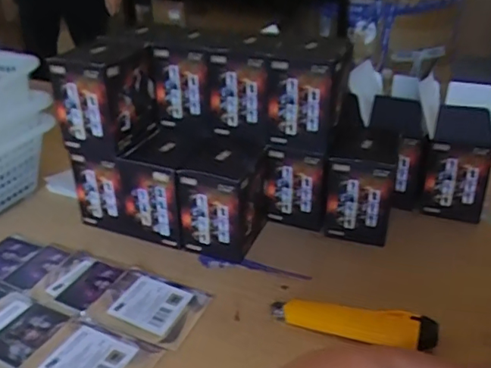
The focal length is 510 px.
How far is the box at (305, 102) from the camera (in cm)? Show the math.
Opposite edges: (311, 37), (311, 152)
Physical size ≈ 13.0 cm
Size in pixels = 152 − 37 = 115 px
Distance from the camera = focal length × physical size / size in pixels = 510 × 13.0 / 115 = 57.7 cm
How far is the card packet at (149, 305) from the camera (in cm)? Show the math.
Opposite edges: (86, 314), (212, 296)
Physical size ≈ 12.8 cm
Size in pixels = √((212 − 86)² + (314 − 296)²) = 127 px
Distance from the camera = focal length × physical size / size in pixels = 510 × 12.8 / 127 = 51.4 cm
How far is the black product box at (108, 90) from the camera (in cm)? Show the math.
Opposite edges: (102, 37), (103, 158)
Physical size ≈ 13.9 cm
Size in pixels = √((103 − 102)² + (158 − 37)²) = 121 px
Distance from the camera = focal length × physical size / size in pixels = 510 × 13.9 / 121 = 58.6 cm
